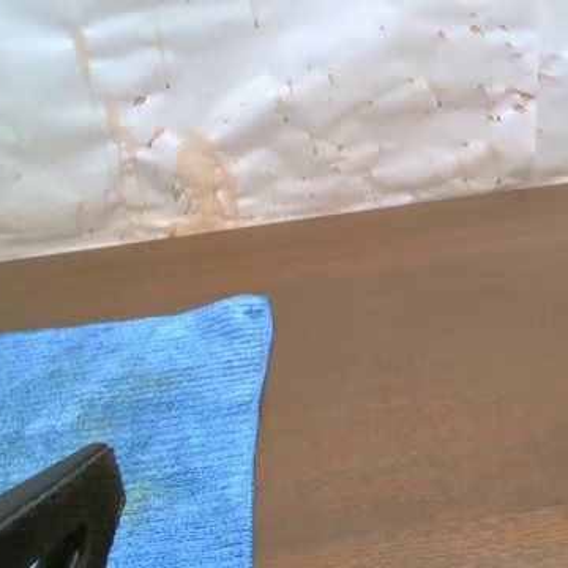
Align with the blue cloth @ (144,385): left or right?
left

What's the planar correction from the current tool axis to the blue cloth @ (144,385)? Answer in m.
left by 0.165, down by 0.164

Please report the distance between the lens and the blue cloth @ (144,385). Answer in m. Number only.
0.384

